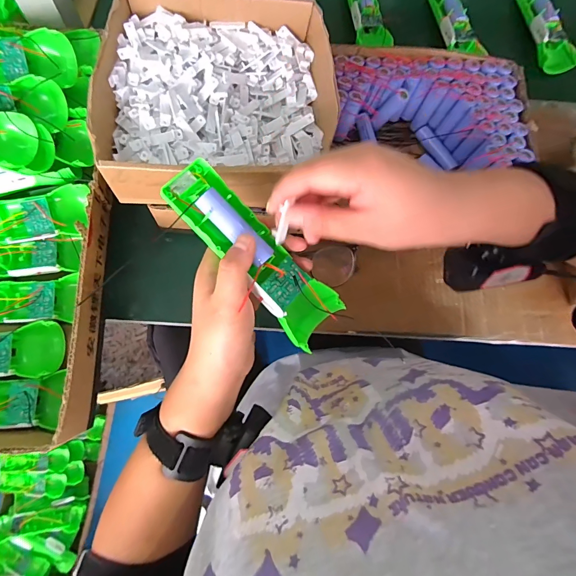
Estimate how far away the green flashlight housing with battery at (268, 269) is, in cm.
26.6
